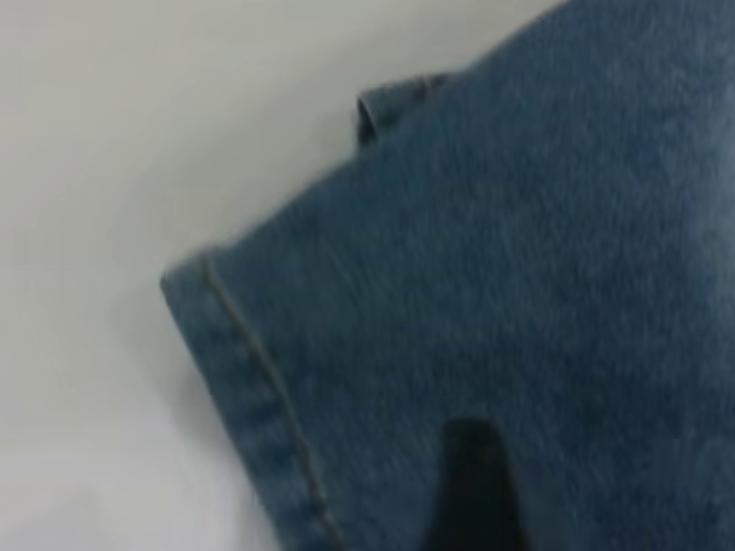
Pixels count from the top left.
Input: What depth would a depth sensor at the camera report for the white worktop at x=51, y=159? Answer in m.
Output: 0.239
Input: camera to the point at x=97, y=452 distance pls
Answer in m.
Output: 0.216
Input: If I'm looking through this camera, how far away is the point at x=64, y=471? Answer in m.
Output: 0.215
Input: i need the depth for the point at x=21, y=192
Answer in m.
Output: 0.236
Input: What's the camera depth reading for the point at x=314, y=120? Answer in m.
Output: 0.246
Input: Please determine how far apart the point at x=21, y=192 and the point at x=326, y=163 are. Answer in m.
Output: 0.085
